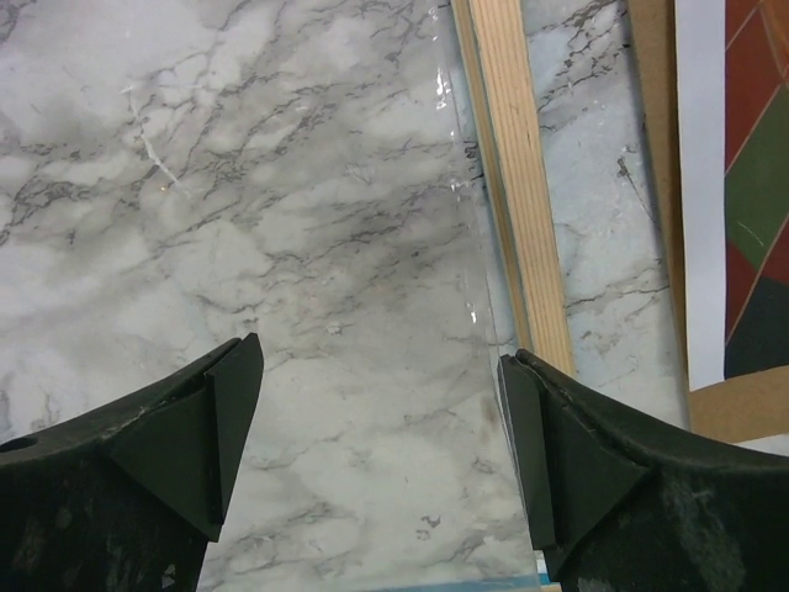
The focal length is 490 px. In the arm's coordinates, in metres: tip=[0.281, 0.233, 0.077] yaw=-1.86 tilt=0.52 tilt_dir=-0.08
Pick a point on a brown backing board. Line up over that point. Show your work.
Brown backing board: at (746, 407)
Spot straight below the gripper: (402, 294)
Error right in the picture ~ 0.150 m
Error up in the picture ~ -0.049 m
Picture right, in the arm's axes = (cos(yaw), sin(yaw)) = (cos(-1.86), sin(-1.86)) = (-0.285, -0.958)
Picture up, in the arm's axes = (-sin(yaw), cos(yaw)) = (0.958, -0.285)
Move = error right * picture right + error up * picture up = 0.150 * (-0.285, -0.958) + (-0.049) * (0.958, -0.285) = (-0.090, -0.130) m
New position = tip + move = (0.281, 0.233) + (-0.090, -0.130) = (0.191, 0.103) m
Distance to move = sqrt((-0.090)**2 + (-0.130)**2) = 0.158 m
Already lined up (within 0.02 m)? 0.158 >= 0.02, so no
